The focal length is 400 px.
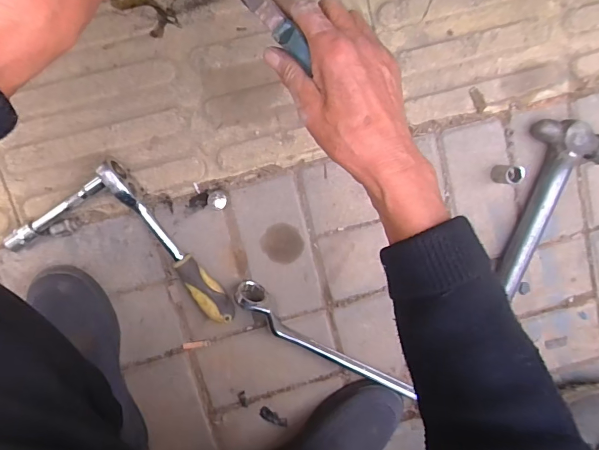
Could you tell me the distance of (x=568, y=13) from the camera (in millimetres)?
550

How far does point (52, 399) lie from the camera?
28.0 cm

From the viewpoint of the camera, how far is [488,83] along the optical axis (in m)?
0.55

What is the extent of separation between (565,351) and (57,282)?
0.72m

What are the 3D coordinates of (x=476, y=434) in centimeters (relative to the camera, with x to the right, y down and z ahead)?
(11.0, 13.0, 25.1)

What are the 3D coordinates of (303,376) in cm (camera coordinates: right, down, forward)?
(0.5, 21.7, 57.7)

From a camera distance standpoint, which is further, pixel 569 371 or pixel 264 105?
pixel 569 371

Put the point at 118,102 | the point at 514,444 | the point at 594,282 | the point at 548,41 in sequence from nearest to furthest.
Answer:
1. the point at 514,444
2. the point at 118,102
3. the point at 548,41
4. the point at 594,282

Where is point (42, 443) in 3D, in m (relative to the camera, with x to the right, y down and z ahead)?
(-0.160, 0.135, 0.251)

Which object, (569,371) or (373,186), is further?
(569,371)

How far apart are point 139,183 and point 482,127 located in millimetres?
466

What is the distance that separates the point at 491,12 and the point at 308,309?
47.0 centimetres

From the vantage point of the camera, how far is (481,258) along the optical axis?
0.27 metres

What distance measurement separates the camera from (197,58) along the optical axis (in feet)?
1.65

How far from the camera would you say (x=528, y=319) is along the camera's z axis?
60.9 cm

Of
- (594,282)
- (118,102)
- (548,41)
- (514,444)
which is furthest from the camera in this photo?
(594,282)

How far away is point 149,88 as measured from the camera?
50.1 centimetres

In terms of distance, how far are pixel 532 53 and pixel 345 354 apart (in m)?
0.49

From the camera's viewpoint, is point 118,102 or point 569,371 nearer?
point 118,102

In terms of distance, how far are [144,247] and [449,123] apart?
442 millimetres

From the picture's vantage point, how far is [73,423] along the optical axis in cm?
28.6

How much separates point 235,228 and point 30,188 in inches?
10.20

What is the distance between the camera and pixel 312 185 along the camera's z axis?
0.54 m
